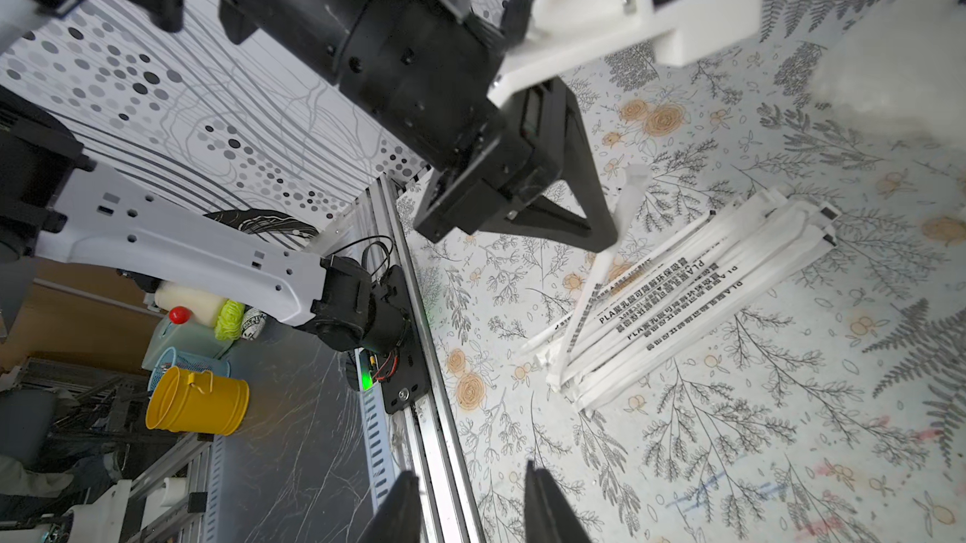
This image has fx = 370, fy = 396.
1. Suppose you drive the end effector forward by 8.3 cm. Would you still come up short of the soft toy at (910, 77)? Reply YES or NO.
YES
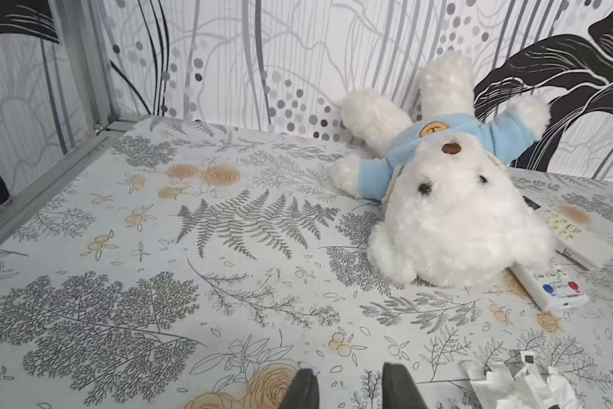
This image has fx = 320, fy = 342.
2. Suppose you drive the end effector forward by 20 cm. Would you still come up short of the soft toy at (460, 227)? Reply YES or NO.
NO
